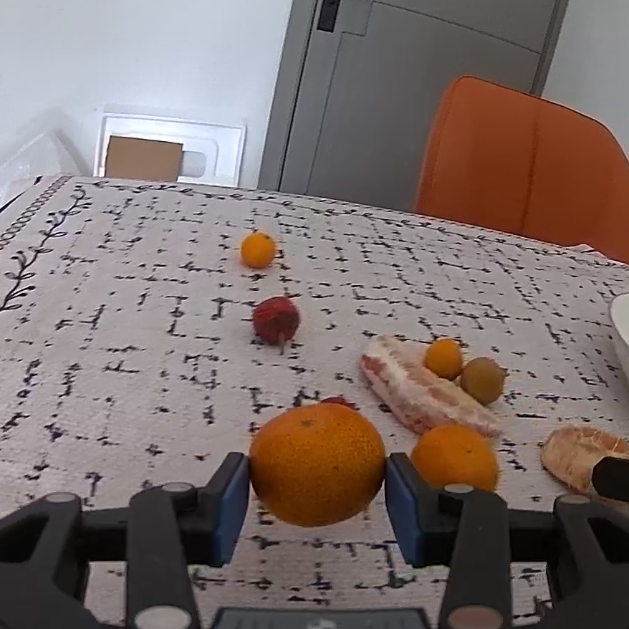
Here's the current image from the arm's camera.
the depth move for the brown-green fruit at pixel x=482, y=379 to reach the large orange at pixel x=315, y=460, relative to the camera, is closer
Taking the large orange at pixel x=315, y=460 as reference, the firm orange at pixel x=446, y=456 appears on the right side in the photo.
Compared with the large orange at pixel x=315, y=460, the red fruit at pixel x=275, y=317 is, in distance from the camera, farther.
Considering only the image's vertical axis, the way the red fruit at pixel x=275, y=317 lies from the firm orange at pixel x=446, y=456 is up.
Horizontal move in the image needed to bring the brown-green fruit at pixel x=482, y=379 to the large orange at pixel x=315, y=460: left.
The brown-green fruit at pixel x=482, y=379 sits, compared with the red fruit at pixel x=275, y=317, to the right in the photo.
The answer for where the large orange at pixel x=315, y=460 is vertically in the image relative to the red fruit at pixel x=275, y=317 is down.
